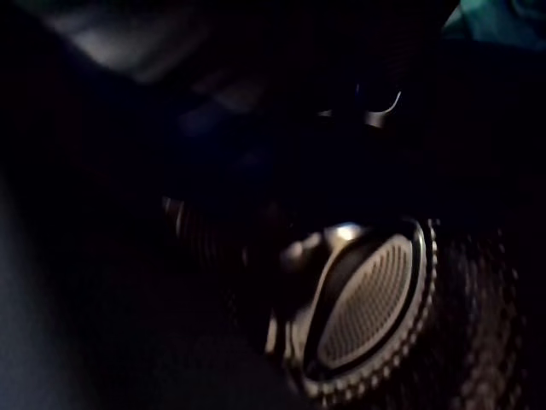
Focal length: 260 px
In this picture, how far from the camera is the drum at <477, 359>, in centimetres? 6.2 centimetres
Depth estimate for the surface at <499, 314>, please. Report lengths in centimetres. 6.3 centimetres
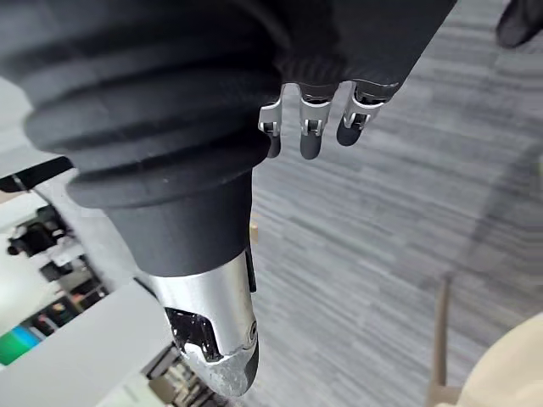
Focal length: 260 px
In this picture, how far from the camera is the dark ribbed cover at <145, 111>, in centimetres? 4.7 centimetres
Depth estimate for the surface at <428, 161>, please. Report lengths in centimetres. 61.4 centimetres
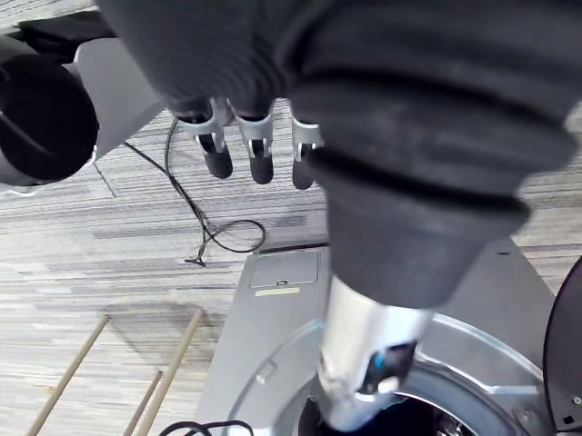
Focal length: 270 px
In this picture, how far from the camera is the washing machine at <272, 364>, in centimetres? 40.2 centimetres
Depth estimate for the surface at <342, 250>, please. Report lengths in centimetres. 7.7 centimetres
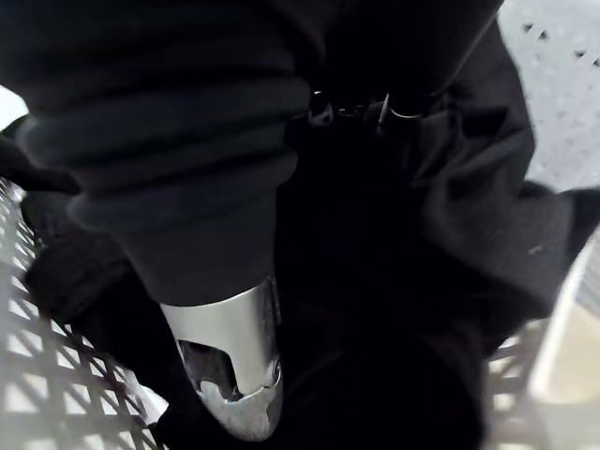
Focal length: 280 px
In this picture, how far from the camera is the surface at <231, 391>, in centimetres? 7.7 centimetres
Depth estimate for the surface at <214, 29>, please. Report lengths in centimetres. 4.1 centimetres
